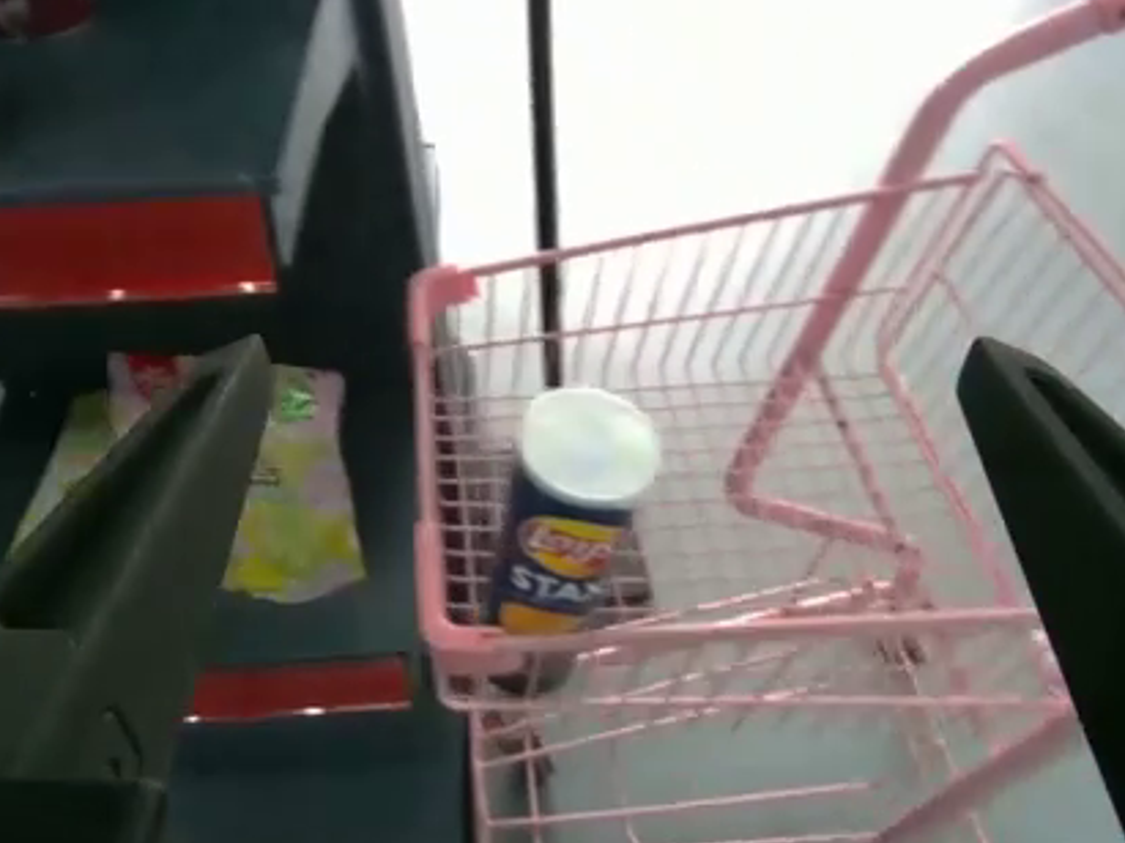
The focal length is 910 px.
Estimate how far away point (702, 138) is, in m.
2.268
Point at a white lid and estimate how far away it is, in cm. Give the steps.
Position in the image: (589, 442)
Opposite edges: (520, 424), (658, 470)
Apparent span = √((658 − 520)² + (470 − 424)²) = 145 px
Physical span ≈ 6.8 cm
Depth = focal length × physical span / apparent span = 910 × 6.8 / 145 = 42.7 cm
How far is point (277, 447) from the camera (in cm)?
63.1
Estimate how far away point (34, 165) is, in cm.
38.1
